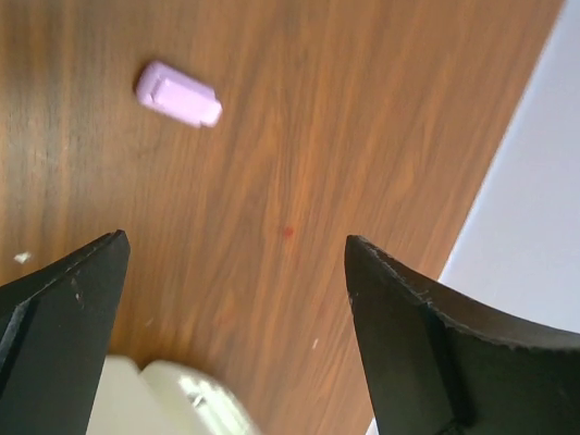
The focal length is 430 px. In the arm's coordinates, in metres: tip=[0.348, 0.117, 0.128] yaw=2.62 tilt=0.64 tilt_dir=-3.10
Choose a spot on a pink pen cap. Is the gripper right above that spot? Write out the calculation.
Pink pen cap: at (179, 95)
Spot straight below the gripper: (125, 132)
Error right in the picture ≈ 0.027 m
Error up in the picture ≈ 0.020 m
Picture right, in the arm's axes = (cos(yaw), sin(yaw)) = (cos(2.62), sin(2.62)) = (-0.867, 0.498)
Picture up, in the arm's axes = (-sin(yaw), cos(yaw)) = (-0.498, -0.867)
Move = error right * picture right + error up * picture up = 0.027 * (-0.867, 0.498) + 0.020 * (-0.498, -0.867) = (-0.033, -0.004) m
Goal = tip + move = (0.348, 0.117) + (-0.033, -0.004) = (0.315, 0.113) m
Length of the move = sqrt((-0.033)^2 + (-0.004)^2) = 0.033 m
Lined up (within 0.02 m)? 0.033 >= 0.02, so no
